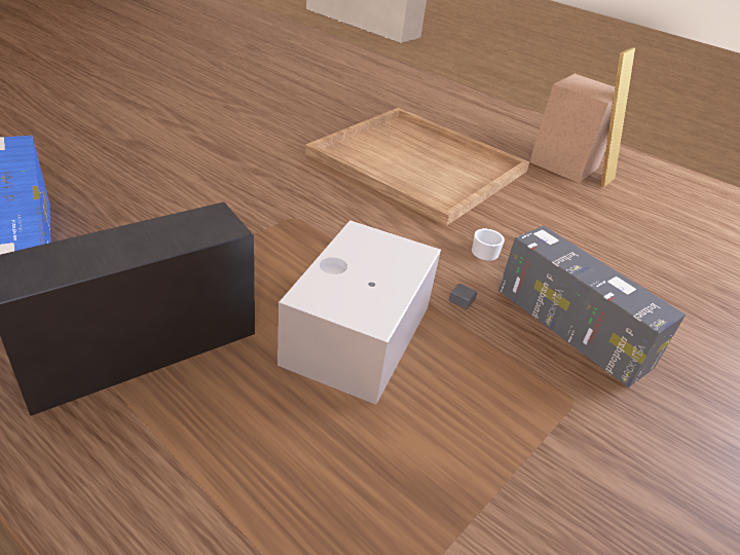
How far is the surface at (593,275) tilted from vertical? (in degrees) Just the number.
90
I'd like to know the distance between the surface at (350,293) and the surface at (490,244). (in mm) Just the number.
264
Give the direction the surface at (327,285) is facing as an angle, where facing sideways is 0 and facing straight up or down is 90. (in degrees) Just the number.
90
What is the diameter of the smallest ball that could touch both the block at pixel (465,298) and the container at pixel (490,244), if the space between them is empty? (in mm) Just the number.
73
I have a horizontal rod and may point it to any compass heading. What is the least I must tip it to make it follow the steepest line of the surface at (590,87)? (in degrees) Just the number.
0
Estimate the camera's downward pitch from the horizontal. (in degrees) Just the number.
38
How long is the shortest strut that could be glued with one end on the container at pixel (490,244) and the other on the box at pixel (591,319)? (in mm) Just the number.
40
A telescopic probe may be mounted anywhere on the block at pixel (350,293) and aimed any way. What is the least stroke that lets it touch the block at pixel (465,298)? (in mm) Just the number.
26
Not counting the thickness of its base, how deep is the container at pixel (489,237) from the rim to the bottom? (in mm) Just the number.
16
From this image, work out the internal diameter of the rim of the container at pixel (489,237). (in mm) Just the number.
30
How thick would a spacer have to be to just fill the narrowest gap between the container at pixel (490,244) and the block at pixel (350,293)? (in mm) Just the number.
115
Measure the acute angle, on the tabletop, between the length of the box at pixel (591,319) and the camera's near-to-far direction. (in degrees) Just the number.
43
